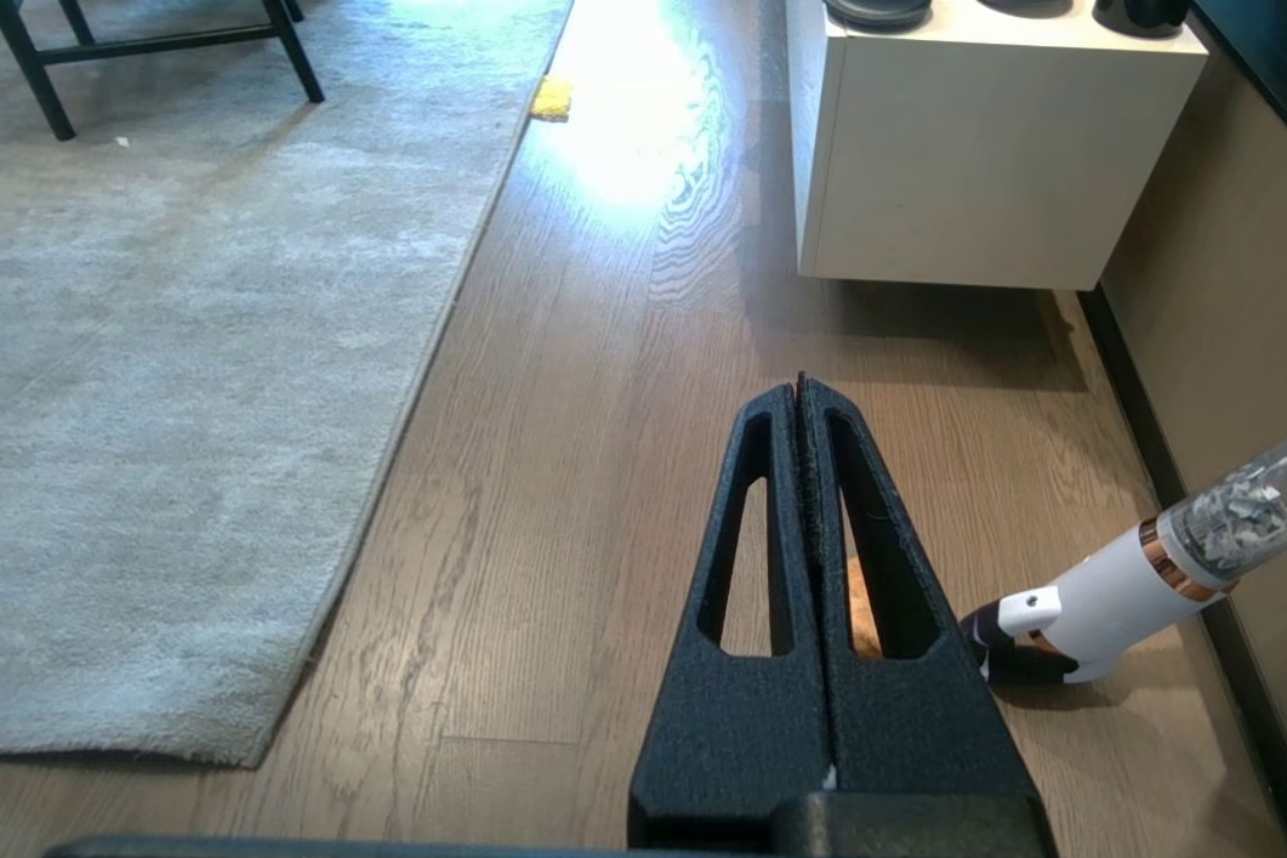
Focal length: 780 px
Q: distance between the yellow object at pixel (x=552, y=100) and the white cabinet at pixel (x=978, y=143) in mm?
~899 mm
